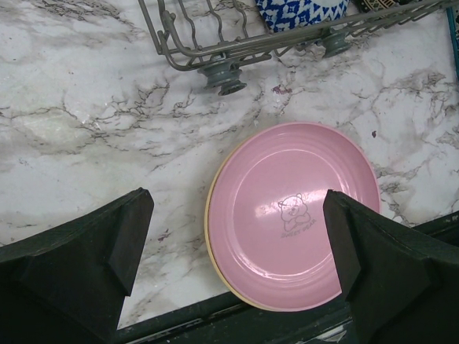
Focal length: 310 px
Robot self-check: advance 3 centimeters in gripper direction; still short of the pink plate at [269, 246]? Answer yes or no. Yes.
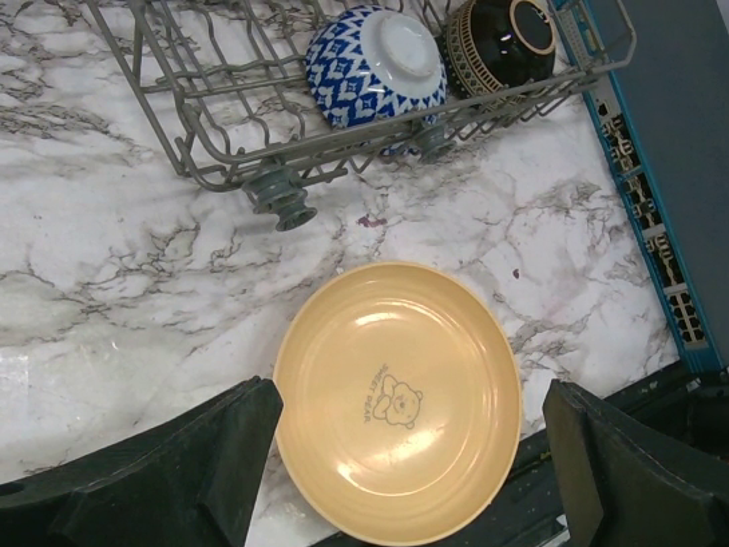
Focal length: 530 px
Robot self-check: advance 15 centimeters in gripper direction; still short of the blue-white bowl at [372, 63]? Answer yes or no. Yes.
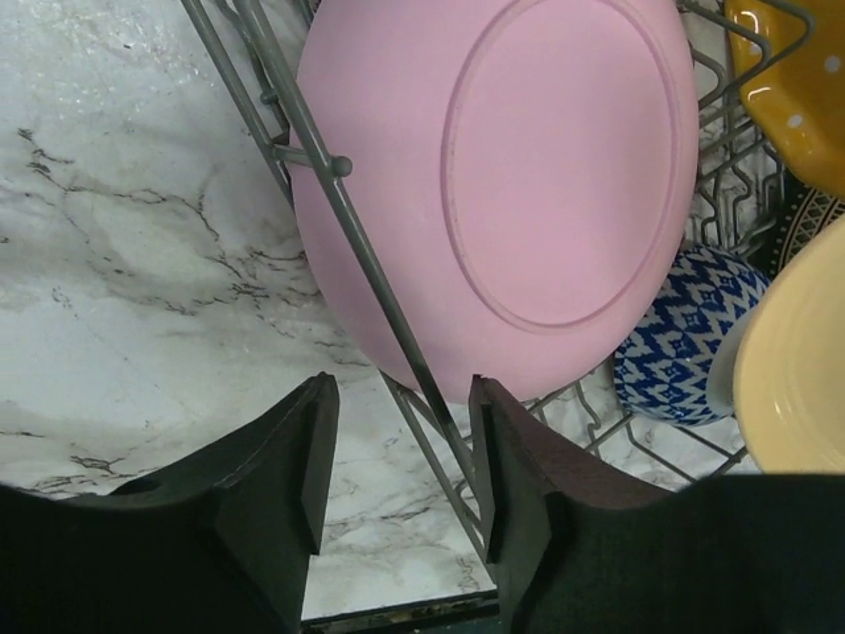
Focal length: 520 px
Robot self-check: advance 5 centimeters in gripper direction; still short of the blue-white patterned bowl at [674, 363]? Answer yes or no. Yes.
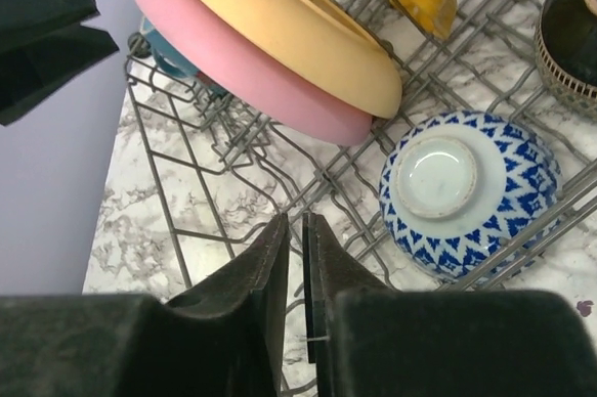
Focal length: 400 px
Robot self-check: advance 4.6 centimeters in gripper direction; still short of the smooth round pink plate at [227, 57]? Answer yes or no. Yes.
